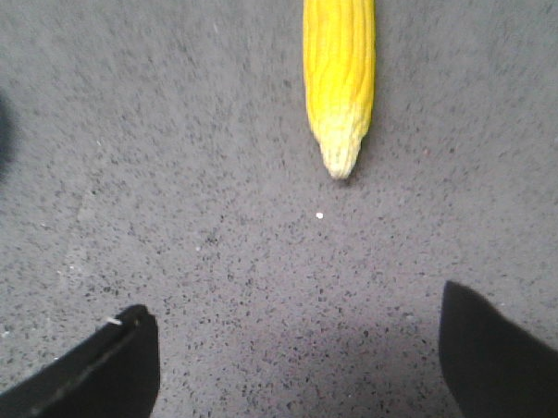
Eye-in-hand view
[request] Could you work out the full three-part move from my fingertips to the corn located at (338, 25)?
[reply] The move is 2.4 cm to the right, 7.8 cm up and 22.2 cm forward.
